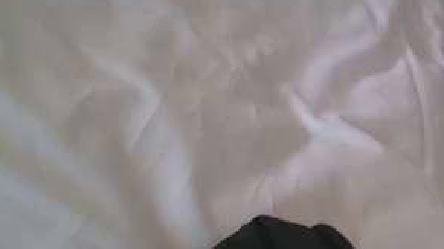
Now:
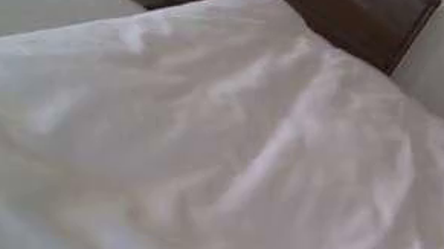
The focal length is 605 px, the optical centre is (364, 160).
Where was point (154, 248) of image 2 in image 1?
[165, 1]
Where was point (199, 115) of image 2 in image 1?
out of view
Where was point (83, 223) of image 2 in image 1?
out of view
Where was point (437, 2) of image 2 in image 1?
out of view
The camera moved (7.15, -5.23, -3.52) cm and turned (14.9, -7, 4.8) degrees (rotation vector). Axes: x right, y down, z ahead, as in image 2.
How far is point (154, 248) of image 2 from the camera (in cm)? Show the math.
Match in image 1: (165, 1)
Lens distortion: small
With the camera's turn undone = (165, 1) rotated by (-14.9, 7, -4.8) degrees = (244, 177)
Disparity in x = 244 - 154 = 90 px
Pixels from centre = 244 - 364 = -120 px
Depth = (focal length × move right - pixels from centre × move ahead) / disparity = (605 × 7.15 - (-120) × (-3.52)) / 90 = (4325.75 - 422.4) / 90 = 3903.35 / 90 = 43.4 cm
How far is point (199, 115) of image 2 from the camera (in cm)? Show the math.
Match in image 1: out of view, so can't triangulate
Estimated depth ≈ 65.6 cm
